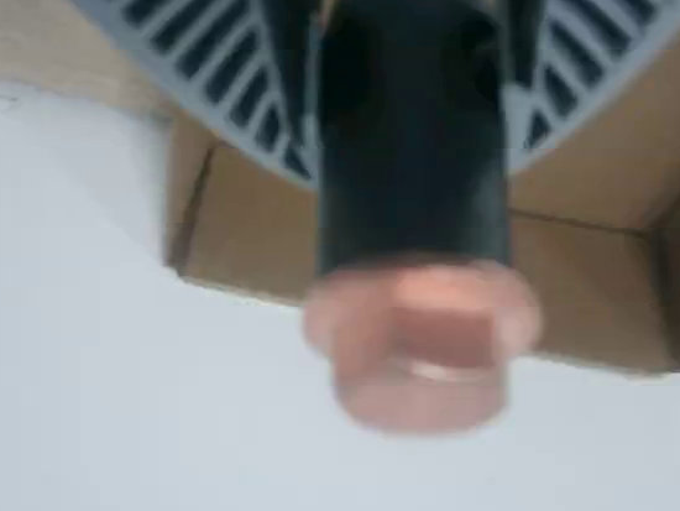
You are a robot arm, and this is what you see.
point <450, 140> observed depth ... 0.106 m
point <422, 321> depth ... 0.098 m
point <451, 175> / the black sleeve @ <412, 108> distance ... 0.016 m
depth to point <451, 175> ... 0.103 m
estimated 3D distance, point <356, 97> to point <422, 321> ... 0.047 m
